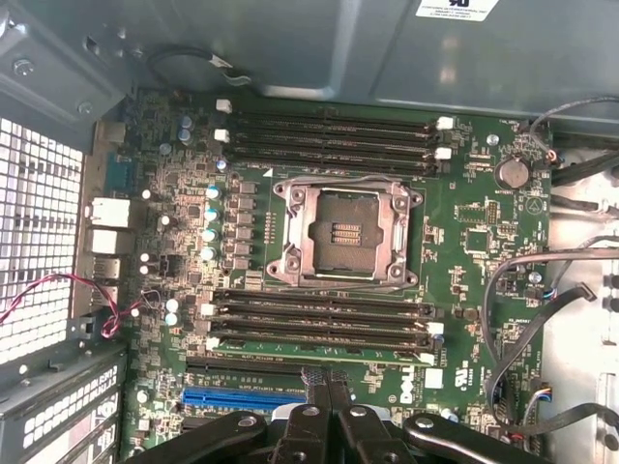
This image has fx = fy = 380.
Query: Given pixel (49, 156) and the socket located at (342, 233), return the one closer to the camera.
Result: pixel (49, 156)
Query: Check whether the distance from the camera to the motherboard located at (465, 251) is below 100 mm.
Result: No
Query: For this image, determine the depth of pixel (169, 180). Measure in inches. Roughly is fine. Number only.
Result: 10
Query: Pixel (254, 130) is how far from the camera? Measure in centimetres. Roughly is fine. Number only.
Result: 27
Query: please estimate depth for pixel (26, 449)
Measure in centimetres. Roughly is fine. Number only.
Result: 17
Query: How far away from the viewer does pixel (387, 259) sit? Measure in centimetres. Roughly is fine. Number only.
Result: 26
